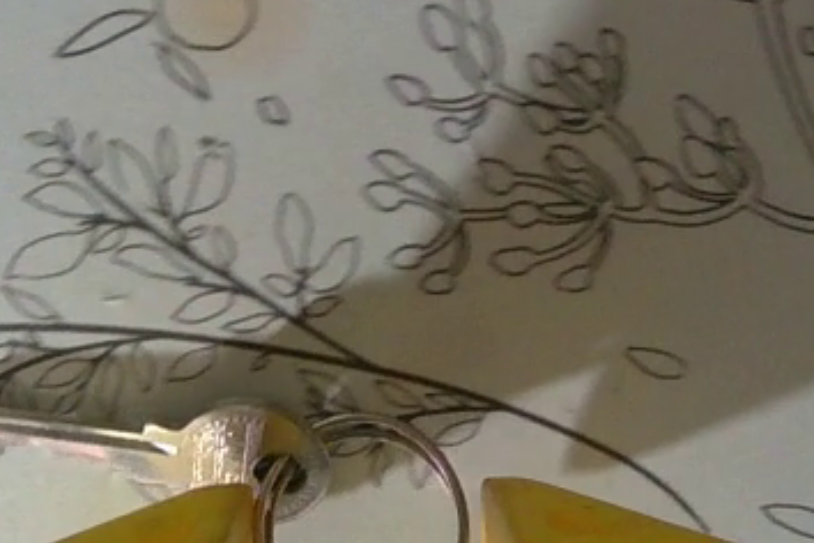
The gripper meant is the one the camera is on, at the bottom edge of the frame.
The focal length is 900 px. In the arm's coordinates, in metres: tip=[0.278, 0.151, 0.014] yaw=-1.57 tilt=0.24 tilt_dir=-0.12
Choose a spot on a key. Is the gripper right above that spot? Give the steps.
Key: pixel (77, 438)
Going straight down, the gripper lands at: (368, 505)
Error right in the picture ≈ -0.031 m
Error up in the picture ≈ 0.009 m
Picture right, in the arm's axes = (cos(yaw), sin(yaw)) = (cos(-1.57), sin(-1.57)) = (0.001, -1.000)
Picture up, in the arm's axes = (-sin(yaw), cos(yaw)) = (1.000, 0.001)
Move = error right × picture right + error up × picture up = -0.031 × (0.001, -1.000) + 0.009 × (1.000, 0.001) = (0.009, 0.031) m
Target = tip + move = (0.278, 0.151) + (0.009, 0.031) = (0.287, 0.182) m
Length of the move = √(0.009² + 0.031²) = 0.032 m
Lined up (within 0.02 m)? 0.032 ≥ 0.02, so no
